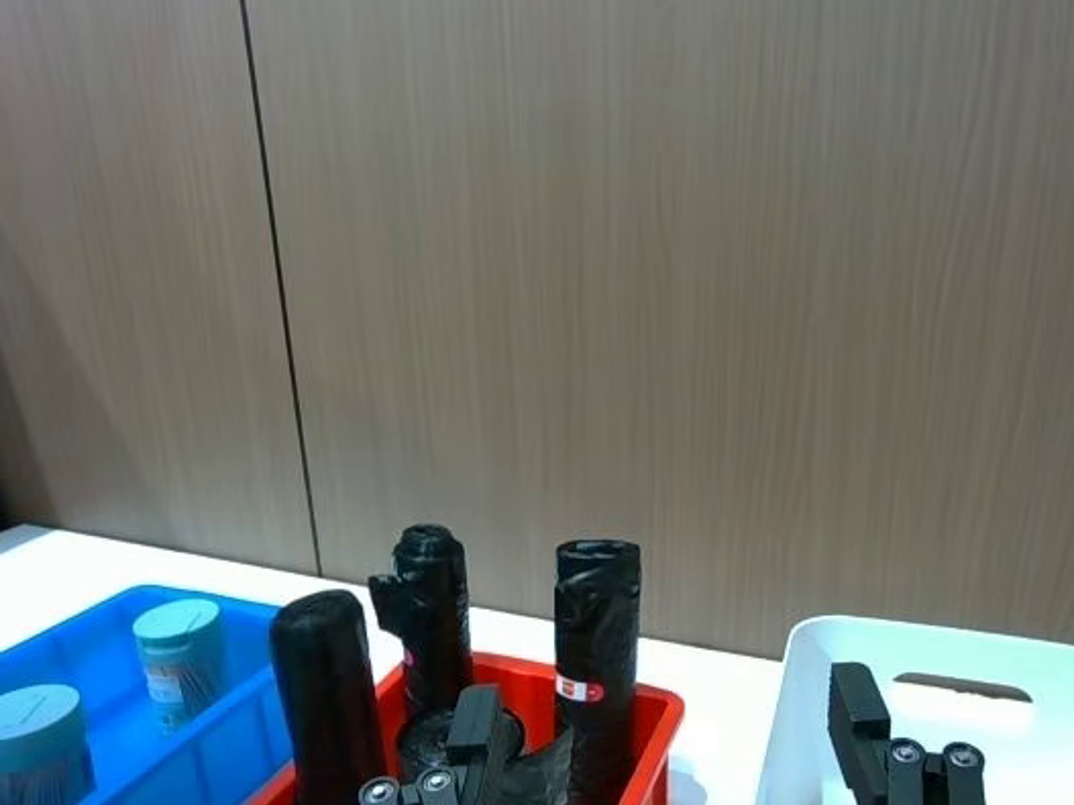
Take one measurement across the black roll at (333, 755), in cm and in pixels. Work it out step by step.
Real size ≈ 3.9 cm
Edges: (295, 760), (382, 750)
Size in pixels = √((382 - 295)² + (760 - 750)²) = 88 px
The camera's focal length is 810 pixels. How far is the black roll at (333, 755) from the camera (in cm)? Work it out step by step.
Depth = focal length × real size / size in pixels = 810 × 3.9 / 88 = 35.9 cm
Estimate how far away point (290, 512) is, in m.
0.738
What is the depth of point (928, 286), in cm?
51.5
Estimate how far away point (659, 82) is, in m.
0.529
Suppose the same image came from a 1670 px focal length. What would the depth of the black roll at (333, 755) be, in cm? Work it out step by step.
Depth = focal length × real size / size in pixels = 1670 × 3.9 / 88 = 74.0 cm
